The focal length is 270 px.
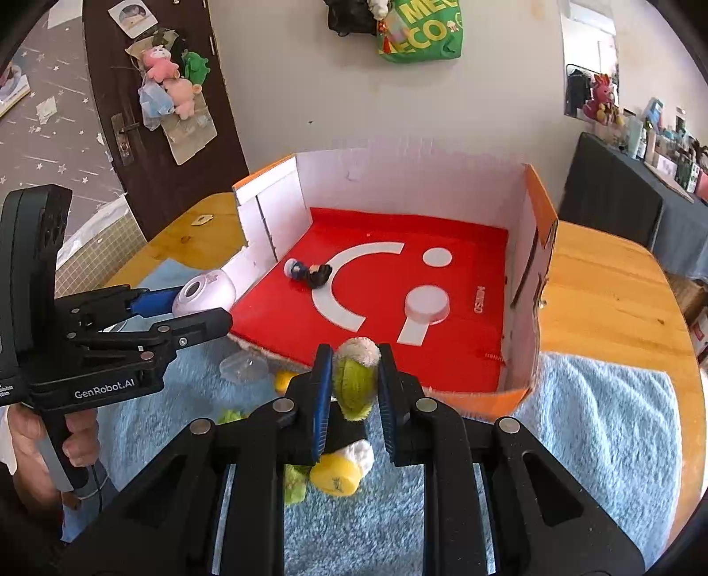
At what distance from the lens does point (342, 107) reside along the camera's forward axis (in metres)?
1.126

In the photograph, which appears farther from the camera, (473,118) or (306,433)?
(473,118)

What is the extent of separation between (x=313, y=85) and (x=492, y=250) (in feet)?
4.188

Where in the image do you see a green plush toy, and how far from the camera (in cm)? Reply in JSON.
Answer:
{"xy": [354, 390], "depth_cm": 10.3}

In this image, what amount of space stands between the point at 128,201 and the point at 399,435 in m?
1.377

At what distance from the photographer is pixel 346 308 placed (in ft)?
0.832

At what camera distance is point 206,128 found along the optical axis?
1.183m

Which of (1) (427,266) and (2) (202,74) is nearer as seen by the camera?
(1) (427,266)

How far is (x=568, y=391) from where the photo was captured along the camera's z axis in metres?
0.147

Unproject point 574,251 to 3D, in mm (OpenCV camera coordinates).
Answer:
(295, -41, 272)

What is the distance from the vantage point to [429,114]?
1.004 m

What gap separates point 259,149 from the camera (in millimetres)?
1465

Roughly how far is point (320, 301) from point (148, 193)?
126.2 centimetres

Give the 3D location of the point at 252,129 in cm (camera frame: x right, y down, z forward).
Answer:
(-59.8, -91.8, 137.2)

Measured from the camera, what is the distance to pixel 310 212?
36.7 centimetres

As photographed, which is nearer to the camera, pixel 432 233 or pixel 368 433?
pixel 368 433

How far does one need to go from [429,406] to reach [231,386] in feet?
0.622

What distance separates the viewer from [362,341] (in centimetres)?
11.0

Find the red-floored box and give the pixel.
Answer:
(522,248)
